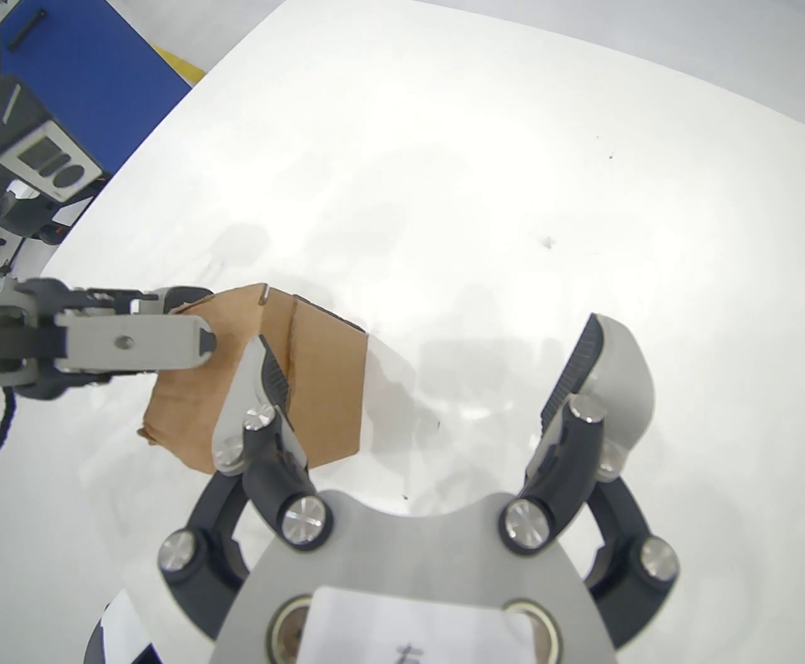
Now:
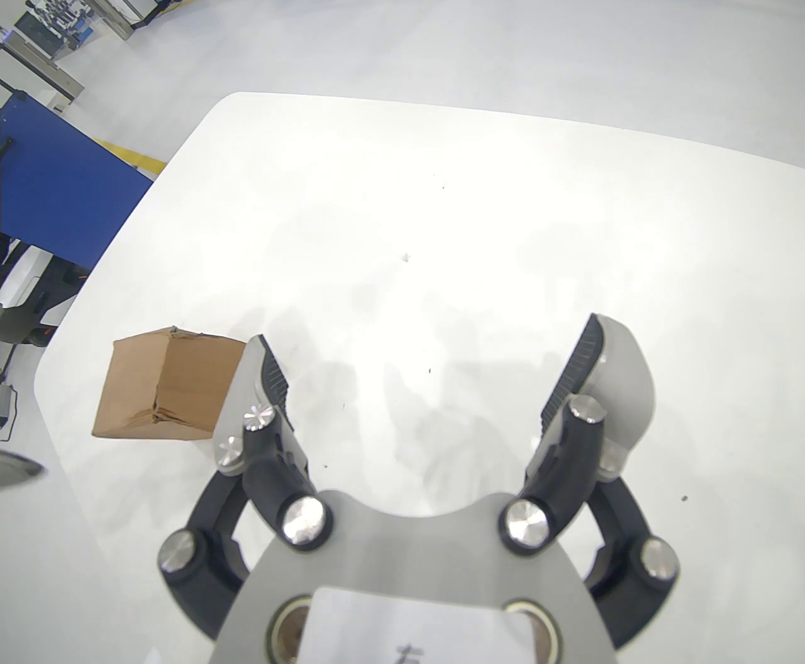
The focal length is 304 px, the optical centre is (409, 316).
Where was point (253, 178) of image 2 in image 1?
[332, 97]
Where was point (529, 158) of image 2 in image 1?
[737, 153]
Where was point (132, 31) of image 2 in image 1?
out of view
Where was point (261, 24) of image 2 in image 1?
out of view
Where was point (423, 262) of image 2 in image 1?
[574, 260]
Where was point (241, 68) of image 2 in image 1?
out of view
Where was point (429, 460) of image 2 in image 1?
hidden
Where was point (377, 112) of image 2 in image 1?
[517, 42]
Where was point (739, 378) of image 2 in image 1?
out of view
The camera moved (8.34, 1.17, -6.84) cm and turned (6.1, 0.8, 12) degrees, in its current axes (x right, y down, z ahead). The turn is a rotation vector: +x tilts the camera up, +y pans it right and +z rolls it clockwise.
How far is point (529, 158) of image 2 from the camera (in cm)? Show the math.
In image 1: (737, 153)
Lens distortion: too large to triangulate
Depth by eye ≈ 27.3 cm
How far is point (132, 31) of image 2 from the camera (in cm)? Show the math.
In image 1: out of view, so can't triangulate
Depth by eye ≈ 365.6 cm
